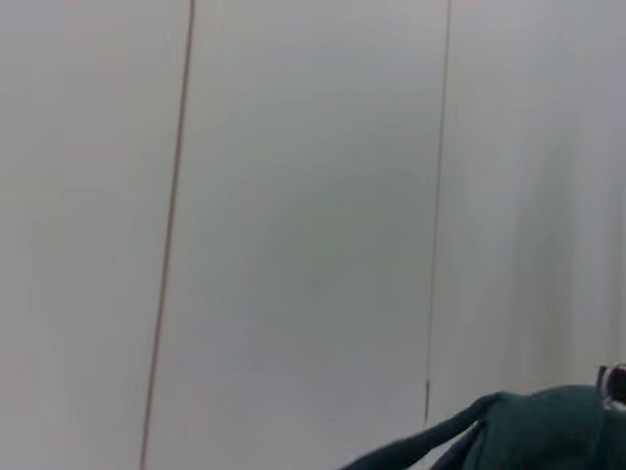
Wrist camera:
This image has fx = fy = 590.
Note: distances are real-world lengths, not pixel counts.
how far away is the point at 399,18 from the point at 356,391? 427 mm.
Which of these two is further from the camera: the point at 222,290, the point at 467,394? The point at 467,394.
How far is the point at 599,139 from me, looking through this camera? 1192 mm.
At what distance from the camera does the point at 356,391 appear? 626 mm.
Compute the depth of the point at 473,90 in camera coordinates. 824 mm.
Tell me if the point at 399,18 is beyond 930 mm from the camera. Nope.
